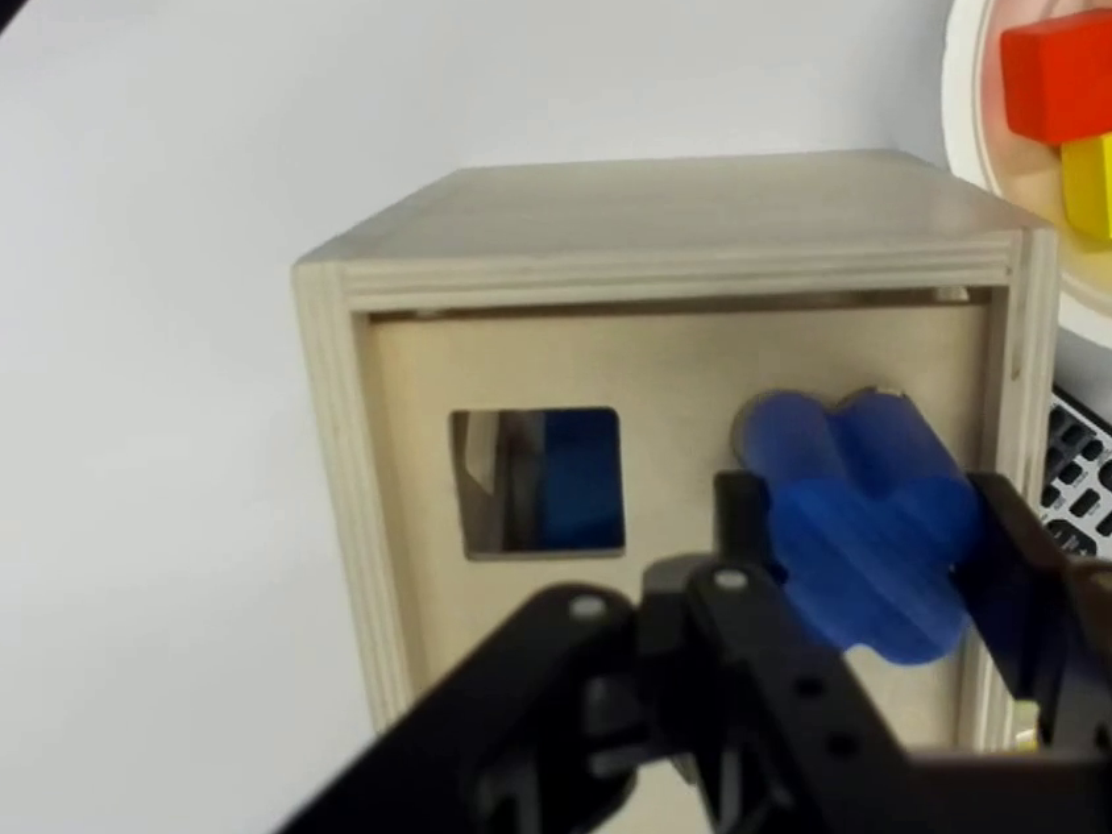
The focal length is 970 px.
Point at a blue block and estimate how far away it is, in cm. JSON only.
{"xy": [871, 585], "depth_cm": 15.7}
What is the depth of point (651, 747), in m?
0.121
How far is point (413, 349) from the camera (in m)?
0.186
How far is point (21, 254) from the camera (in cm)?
31.4
